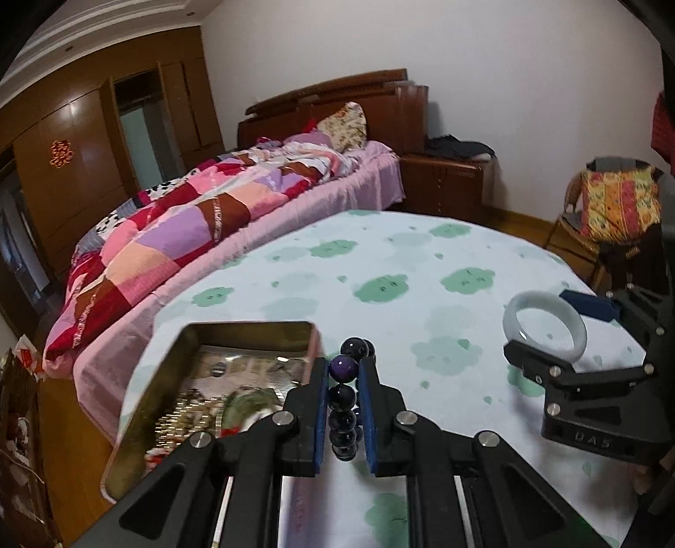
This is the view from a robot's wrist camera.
the round table located at (382, 265) camera range (cm):
36.1
farther from viewpoint point (388, 248) vs point (201, 357):
point (388, 248)
distance camera to the open tin located at (250, 327) (cm):
24.8
measured depth of point (203, 358) (cm):
26.4
measured distance the open tin located at (250, 327) to the round table located at (382, 265) (cm):
19.4
point (295, 495)/point (330, 331) farther from lens:
point (330, 331)
